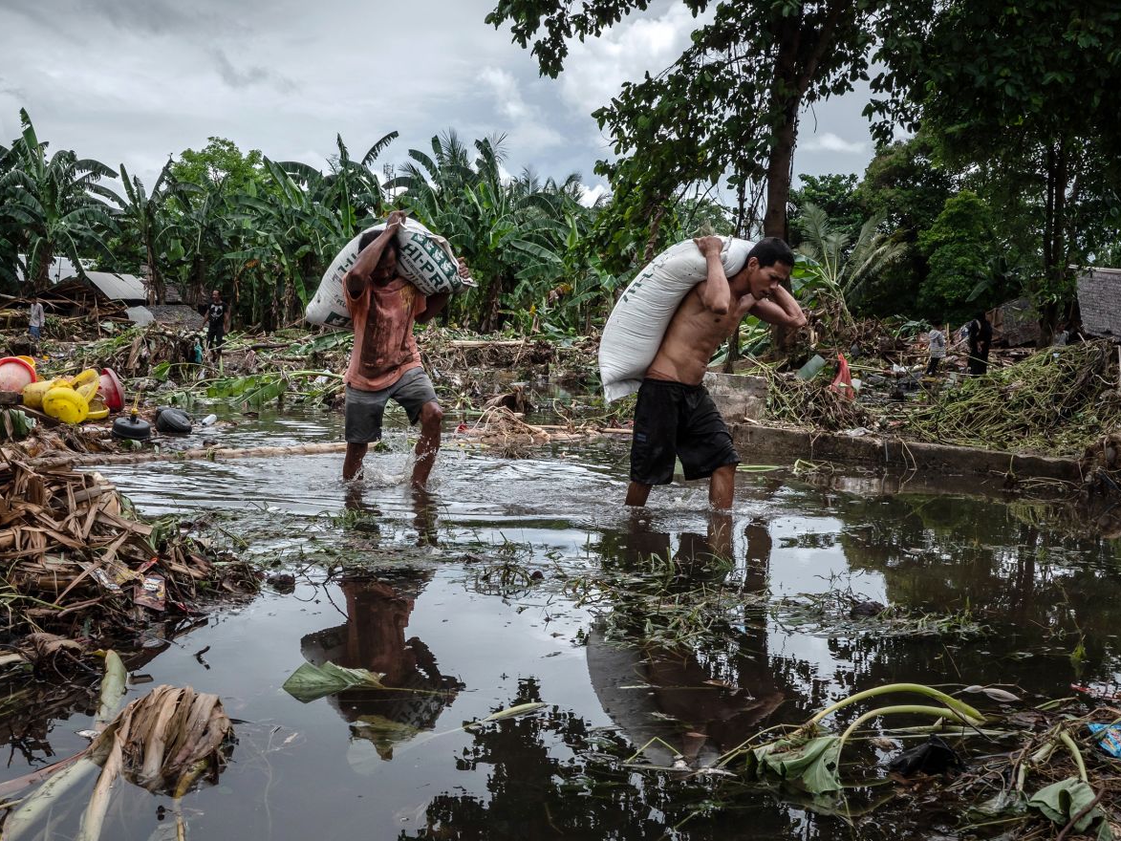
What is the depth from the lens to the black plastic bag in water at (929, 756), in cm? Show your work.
Edge pixels: (887, 766), (960, 759)
Real size across the line of sight ~ 16.2 cm
Size in the image = sqrt((960 - 887)**2 + (766 - 759)**2) = 73 px
Focal length ~ 1010 px
Distance = focal length * real size / size in the image = 1010 * 16.2 / 73 = 224.1 cm
